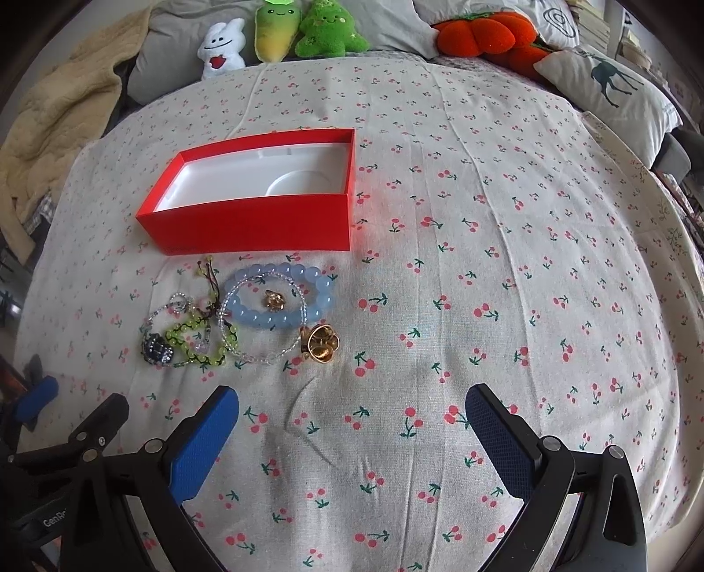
Q1. Give me the depth of the surface at x=211, y=196. Answer in centimeters.
A1. approx. 19.2 centimetres

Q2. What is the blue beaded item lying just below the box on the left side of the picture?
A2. A bracelet

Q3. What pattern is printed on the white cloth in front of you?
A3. Red cherries with green leaves

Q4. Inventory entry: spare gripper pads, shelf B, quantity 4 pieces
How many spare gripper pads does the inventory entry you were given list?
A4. The entry lists 4 pieces.

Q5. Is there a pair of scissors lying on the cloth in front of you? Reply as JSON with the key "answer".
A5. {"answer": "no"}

Q6. In terms of distance to the camera, which is greater: the open red box at pixel x=255, y=219 or the surface at x=431, y=95?
A6. the surface at x=431, y=95

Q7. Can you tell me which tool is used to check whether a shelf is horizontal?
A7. A spirit level

